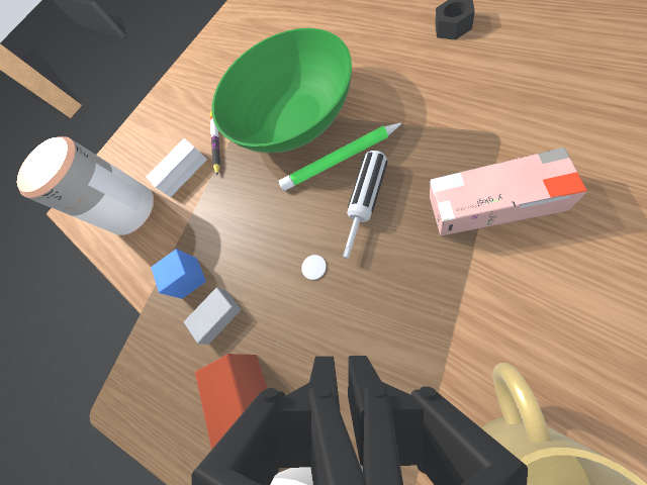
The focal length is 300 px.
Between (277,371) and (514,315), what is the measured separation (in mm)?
204

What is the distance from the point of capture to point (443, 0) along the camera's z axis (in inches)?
14.78

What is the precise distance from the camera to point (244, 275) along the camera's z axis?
318 mm

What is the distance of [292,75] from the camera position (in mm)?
385

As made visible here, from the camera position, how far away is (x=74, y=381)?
1.243m

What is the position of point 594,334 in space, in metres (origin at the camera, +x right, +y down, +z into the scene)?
(0.196, 0.067, 0.215)

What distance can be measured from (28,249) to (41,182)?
1910mm

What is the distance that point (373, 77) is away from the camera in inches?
14.33

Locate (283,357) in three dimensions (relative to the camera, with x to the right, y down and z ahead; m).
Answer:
(-0.037, 0.106, 0.274)

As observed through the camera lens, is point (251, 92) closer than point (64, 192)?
No

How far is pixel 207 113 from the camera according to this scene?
0.432m

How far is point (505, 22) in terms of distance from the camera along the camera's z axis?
13.20 inches

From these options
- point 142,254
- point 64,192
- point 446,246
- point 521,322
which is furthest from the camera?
point 142,254

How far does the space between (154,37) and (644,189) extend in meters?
2.704

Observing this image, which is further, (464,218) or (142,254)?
(142,254)

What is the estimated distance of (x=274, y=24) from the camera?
46.1 cm

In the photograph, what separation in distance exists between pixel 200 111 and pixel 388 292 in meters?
0.378
